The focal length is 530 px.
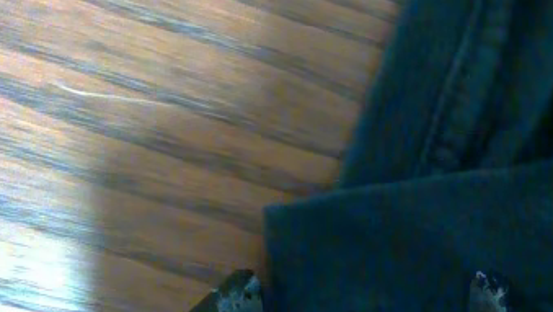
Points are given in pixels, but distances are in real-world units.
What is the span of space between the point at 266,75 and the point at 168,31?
20 mm

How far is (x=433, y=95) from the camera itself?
0.100 meters

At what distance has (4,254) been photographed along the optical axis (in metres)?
0.101

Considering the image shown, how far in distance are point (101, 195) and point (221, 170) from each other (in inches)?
0.82

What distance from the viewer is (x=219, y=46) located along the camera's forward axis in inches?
4.01

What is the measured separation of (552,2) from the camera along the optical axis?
0.097 meters

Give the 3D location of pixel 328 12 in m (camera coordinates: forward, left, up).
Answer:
(0.103, -0.010, 0.028)

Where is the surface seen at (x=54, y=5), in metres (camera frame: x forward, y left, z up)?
(0.100, 0.039, 0.027)

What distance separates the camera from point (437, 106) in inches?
3.94

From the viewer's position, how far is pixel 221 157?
10.2 centimetres

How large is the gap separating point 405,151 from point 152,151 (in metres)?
0.047

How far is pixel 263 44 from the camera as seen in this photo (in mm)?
102

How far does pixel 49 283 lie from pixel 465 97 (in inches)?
3.24

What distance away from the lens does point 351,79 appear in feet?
0.338

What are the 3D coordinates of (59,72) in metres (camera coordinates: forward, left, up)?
(0.101, 0.038, 0.015)

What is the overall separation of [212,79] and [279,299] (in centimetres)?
4.2

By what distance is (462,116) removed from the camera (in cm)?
10.0

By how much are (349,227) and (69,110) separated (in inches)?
2.14
